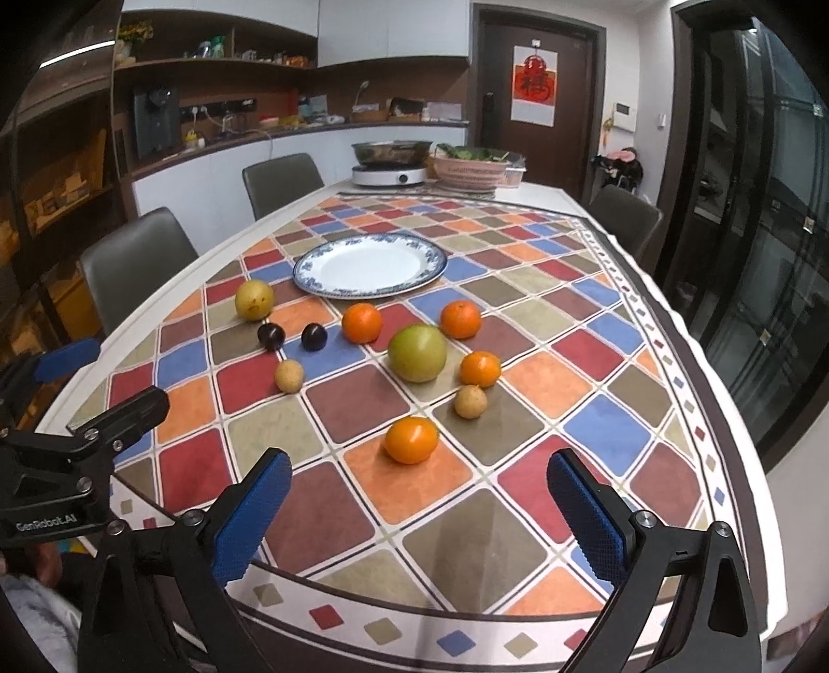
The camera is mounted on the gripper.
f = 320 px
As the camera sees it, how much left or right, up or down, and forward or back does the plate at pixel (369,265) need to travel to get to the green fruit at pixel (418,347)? Right by 7.1 centimetres, down by 12.3 centimetres and back by 19.5 centimetres
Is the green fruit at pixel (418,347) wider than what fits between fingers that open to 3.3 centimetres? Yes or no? Yes
